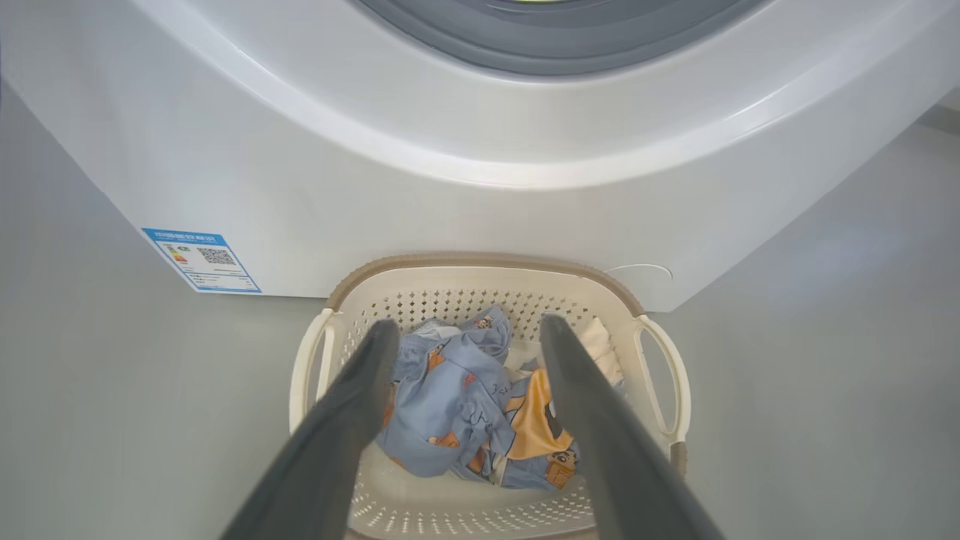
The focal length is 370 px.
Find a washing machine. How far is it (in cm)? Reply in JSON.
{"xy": [308, 136], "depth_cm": 22.9}
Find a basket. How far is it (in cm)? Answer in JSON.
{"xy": [415, 287], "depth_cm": 36.0}
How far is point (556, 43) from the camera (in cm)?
21.3
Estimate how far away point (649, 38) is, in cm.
20.5
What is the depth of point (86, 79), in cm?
18.8
